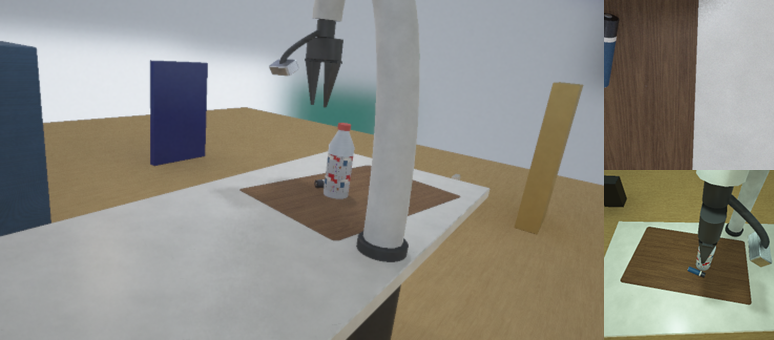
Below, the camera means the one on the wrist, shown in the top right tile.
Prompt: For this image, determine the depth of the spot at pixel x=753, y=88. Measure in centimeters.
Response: Close to 30.8cm.

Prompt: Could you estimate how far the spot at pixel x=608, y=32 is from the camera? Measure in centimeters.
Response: Roughly 25.8cm from the viewpoint.

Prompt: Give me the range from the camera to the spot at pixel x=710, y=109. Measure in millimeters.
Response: That's 320mm.

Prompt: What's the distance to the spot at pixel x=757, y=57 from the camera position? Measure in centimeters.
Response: The spot at pixel x=757, y=57 sits about 29.3cm away.

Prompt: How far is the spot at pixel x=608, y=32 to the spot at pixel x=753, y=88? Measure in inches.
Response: My estimate is 6.2in.

